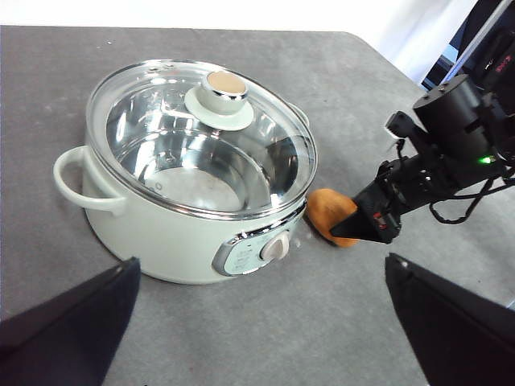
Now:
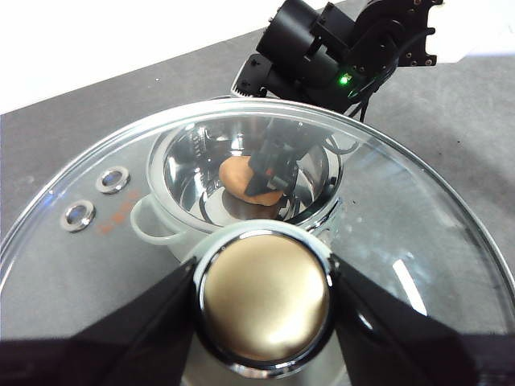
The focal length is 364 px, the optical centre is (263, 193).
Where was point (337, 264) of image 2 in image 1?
moved
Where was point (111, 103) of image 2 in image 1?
[48, 51]
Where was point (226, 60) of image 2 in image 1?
[191, 47]
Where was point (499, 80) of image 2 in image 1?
hidden
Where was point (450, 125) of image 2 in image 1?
hidden
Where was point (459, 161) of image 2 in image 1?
hidden
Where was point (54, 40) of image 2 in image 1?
out of view
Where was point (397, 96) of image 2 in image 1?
[353, 128]
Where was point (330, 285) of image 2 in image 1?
moved
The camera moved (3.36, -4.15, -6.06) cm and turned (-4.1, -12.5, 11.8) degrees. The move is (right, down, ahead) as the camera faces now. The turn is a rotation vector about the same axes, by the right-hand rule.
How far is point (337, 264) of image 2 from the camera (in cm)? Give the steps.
Same point in image 1: it moved, so can't triangulate
Depth ≈ 11.9 cm
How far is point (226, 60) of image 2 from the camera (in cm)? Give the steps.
Same point in image 1: (191, 47)
Lens distortion: small
Without the rotation = (191, 47) rotated by (4.1, 12.5, -11.8) degrees = (239, 30)
Disparity in y = 30 − 60 = -30 px
Pixels from centre = 30 − 193 = -163 px
Depth = (focal length × move down − pixels from centre × move ahead) / disparity = (364 × (-4.15) − (-163) × (-6.06)) / (-30) = (-1510.6 − 987.78) / (-30) = -2498.38 / (-30) = 83.3 cm
